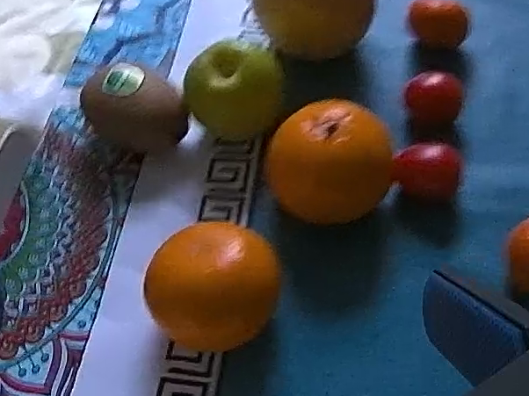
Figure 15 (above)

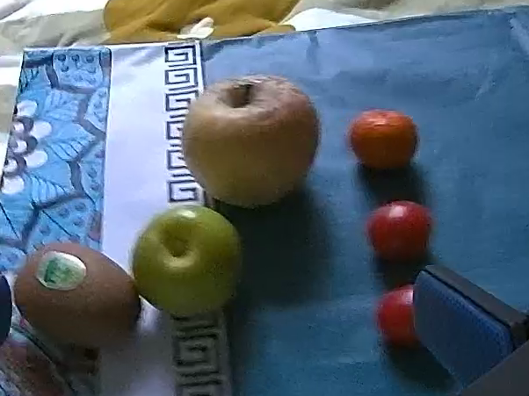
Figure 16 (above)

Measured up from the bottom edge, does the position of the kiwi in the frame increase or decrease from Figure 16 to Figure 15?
increase

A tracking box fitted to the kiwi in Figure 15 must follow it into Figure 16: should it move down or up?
down

